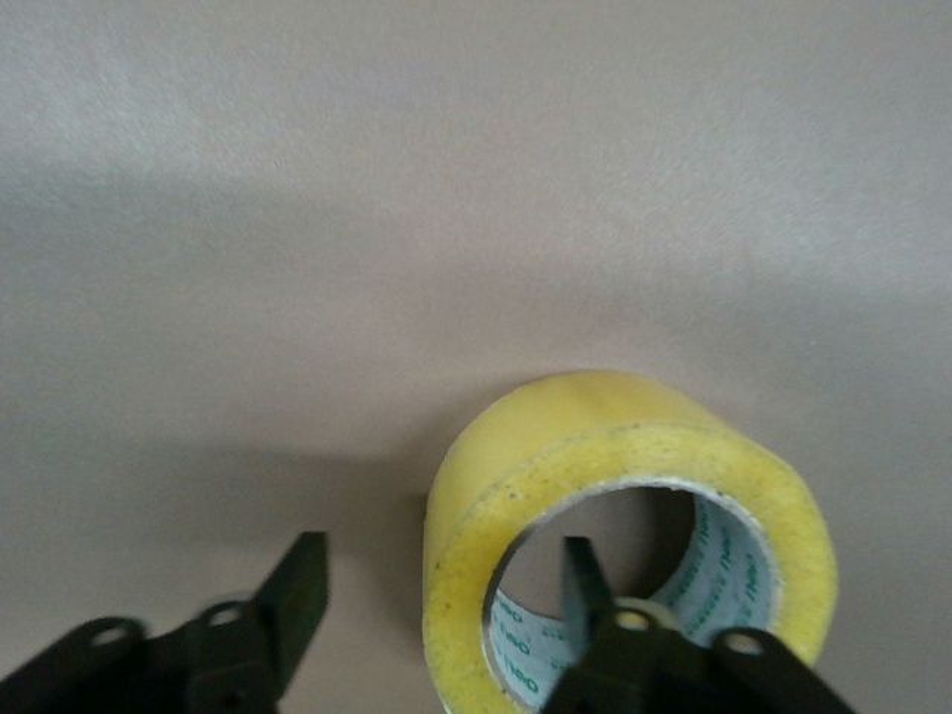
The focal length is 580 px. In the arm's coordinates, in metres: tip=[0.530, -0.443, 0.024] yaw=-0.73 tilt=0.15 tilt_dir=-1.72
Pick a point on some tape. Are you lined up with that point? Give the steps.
Tape: pixel (573, 438)
Where the gripper would land: (444, 581)
Gap right in the image: about 0.030 m
Gap up in the image: about 0.050 m
Image right, in the arm's axes = (cos(yaw), sin(yaw)) = (cos(-0.73), sin(-0.73)) = (0.745, -0.667)
Image up, in the arm's axes = (-sin(yaw), cos(yaw)) = (0.667, 0.745)
Move = gap right * image right + gap up * image up = 0.030 * (0.745, -0.667) + 0.050 * (0.667, 0.745) = (0.056, 0.017) m
Target = tip + move = (0.530, -0.443) + (0.056, 0.017) = (0.586, -0.426) m
Length of the move = sqrt(0.056^2 + 0.017^2) = 0.059 m
Lined up (within 0.02 m)? 0.059 >= 0.02, so no
